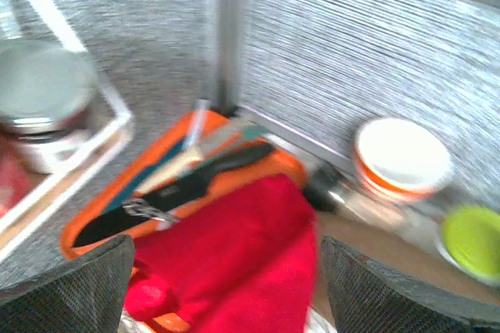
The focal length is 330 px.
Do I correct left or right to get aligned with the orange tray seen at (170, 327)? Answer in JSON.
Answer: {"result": "left"}
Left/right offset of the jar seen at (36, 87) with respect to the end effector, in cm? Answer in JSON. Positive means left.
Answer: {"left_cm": 10.6}
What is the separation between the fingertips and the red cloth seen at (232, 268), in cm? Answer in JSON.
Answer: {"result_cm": 22.6}
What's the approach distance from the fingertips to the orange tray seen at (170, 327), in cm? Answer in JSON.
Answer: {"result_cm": 4.9}
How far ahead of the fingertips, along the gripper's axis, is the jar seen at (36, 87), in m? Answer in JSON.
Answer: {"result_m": 0.093}
